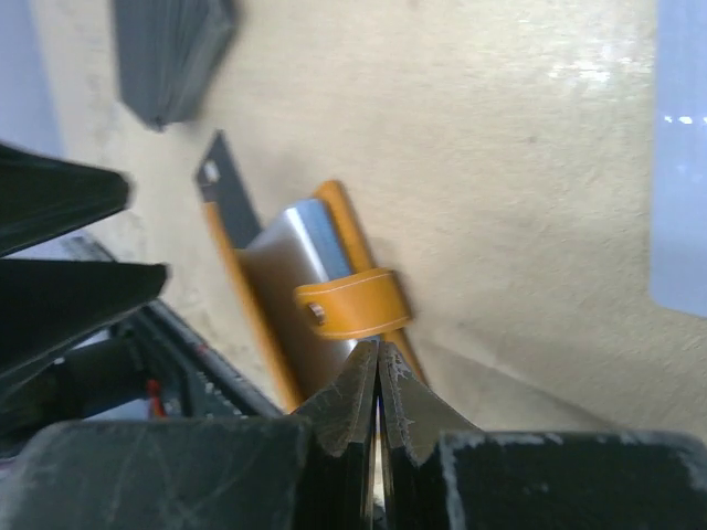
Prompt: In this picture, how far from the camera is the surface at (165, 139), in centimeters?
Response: About 32 centimeters from the camera.

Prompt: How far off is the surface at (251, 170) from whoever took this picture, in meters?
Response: The camera is 0.24 meters from the surface at (251, 170).

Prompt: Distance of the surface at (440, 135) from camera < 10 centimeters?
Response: no

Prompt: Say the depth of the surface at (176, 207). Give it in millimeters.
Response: About 333 millimeters from the camera.

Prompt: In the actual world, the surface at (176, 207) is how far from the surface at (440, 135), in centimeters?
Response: Just about 24 centimeters.

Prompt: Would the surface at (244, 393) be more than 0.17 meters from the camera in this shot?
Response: yes

